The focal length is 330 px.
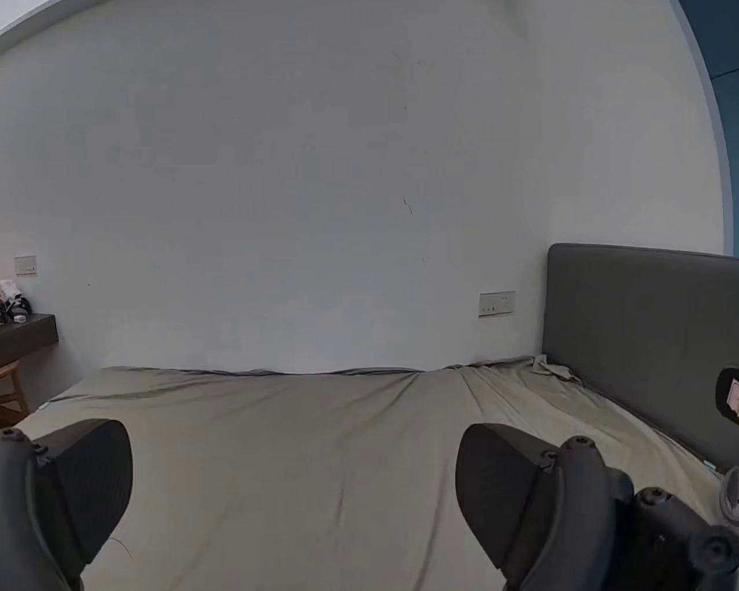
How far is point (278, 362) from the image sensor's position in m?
1.27

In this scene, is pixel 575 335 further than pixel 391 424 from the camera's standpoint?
Yes

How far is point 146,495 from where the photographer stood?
526 mm

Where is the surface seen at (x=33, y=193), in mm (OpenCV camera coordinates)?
(-1540, -464, 924)

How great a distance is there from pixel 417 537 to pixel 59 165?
1.84m

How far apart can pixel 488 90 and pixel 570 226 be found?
65.7 cm

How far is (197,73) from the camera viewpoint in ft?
3.25

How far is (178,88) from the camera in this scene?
0.99m

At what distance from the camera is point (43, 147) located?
0.89m

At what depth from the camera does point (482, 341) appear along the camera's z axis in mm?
1384

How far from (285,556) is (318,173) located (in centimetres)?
115.1

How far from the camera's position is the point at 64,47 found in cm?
79.6

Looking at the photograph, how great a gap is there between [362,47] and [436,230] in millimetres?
795

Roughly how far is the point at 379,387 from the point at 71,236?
1.46 metres

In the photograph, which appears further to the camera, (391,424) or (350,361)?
(350,361)

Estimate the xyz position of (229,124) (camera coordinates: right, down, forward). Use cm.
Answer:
(-50.6, -65.2, 105.8)

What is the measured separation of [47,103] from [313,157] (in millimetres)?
1382

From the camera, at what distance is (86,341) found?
43.75 inches

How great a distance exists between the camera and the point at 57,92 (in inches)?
33.42

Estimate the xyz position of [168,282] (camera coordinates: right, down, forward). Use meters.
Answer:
(-0.782, -0.042, 1.132)
